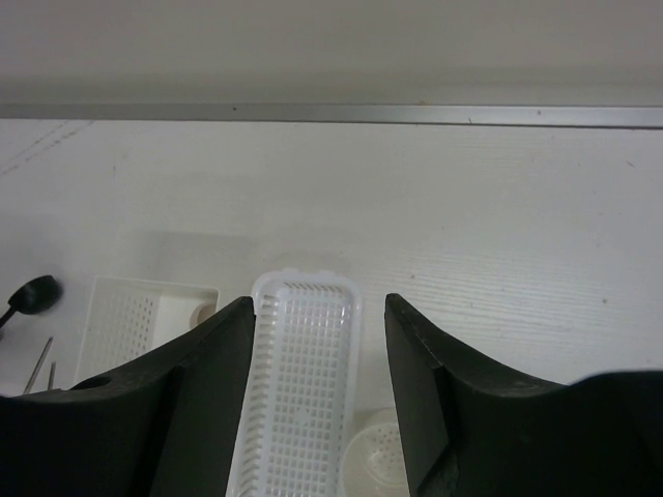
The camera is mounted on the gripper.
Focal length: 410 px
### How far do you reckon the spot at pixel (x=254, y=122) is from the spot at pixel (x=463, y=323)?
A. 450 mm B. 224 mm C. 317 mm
C

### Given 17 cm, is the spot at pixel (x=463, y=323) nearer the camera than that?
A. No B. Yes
A

